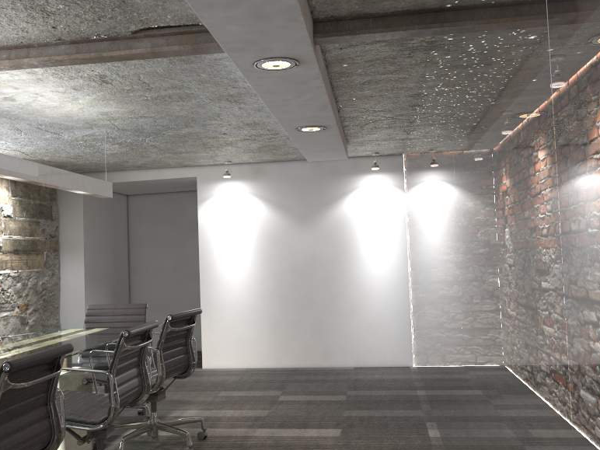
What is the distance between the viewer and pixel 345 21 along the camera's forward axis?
2930mm

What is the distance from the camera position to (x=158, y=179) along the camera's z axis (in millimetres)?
7371

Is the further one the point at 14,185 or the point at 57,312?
the point at 57,312

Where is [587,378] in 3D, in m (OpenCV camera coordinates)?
(0.43, 0.23, 1.05)

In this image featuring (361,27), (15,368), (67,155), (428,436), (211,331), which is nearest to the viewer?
(15,368)

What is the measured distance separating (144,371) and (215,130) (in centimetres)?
231

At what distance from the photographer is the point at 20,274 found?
660 centimetres

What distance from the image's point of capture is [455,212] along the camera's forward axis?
2.69 meters

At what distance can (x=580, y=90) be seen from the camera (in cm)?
101

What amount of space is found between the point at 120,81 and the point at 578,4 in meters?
3.15

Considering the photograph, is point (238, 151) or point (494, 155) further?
point (238, 151)

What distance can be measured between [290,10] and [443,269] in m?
1.47

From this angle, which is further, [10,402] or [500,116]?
[10,402]

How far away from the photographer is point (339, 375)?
6.63 metres

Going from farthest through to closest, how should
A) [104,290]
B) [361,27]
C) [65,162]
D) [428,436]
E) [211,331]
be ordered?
[104,290] → [211,331] → [65,162] → [428,436] → [361,27]

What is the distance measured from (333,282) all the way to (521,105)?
227 inches

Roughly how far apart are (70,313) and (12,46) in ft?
15.9

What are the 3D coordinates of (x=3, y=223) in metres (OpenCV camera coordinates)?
(-2.78, -0.01, 6.34)

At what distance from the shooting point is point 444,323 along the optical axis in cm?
336

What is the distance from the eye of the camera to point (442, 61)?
2.88 metres

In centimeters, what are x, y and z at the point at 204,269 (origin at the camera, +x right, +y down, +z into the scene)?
(-101, 47, 727)

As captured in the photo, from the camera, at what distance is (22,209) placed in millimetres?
6696

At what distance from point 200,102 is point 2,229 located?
3.00 meters
